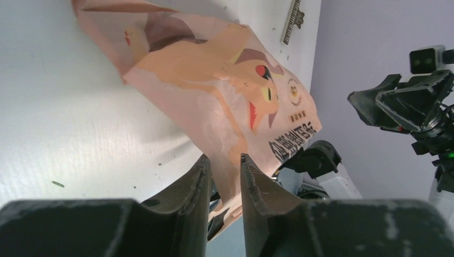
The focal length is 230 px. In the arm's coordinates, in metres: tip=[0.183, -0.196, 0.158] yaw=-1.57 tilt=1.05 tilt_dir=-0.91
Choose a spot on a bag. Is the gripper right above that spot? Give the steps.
Bag: pixel (194, 60)
Going straight down, the gripper lands at: (107, 120)
Offset right in the picture ~ 0.042 m
Offset up in the picture ~ 0.058 m
Picture right, in the arm's axes = (cos(yaw), sin(yaw)) = (cos(-1.57), sin(-1.57)) = (0.001, -1.000)
Picture up, in the arm's axes = (-sin(yaw), cos(yaw)) = (1.000, 0.001)
Move = offset right * picture right + offset up * picture up = 0.042 * (0.001, -1.000) + 0.058 * (1.000, 0.001) = (0.058, -0.042) m
New position = tip + move = (0.183, -0.196) + (0.058, -0.042) = (0.241, -0.238) m
Distance to move = sqrt(0.058**2 + (-0.042)**2) = 0.072 m
Lined up (within 0.02 m)? 0.072 >= 0.02, so no
